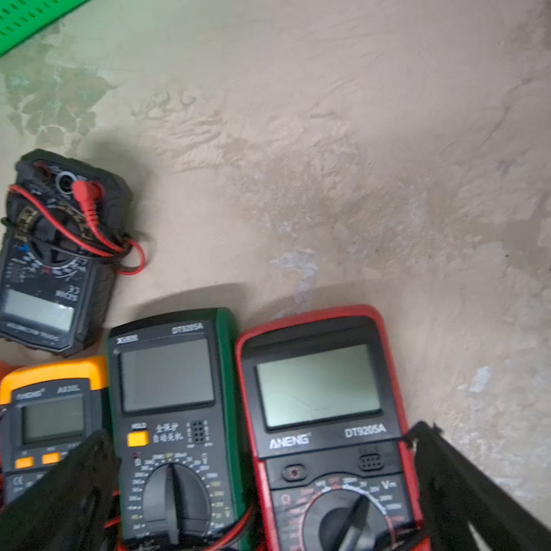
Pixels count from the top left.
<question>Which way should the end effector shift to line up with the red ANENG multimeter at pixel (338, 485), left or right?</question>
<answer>Right.</answer>
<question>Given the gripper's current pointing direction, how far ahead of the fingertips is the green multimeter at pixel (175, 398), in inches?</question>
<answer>2.9 in.</answer>
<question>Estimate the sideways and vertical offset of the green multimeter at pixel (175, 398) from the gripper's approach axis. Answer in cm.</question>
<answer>5.5 cm left, 5.9 cm down.</answer>
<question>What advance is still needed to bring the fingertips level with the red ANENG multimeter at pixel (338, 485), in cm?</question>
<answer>3.9 cm.</answer>
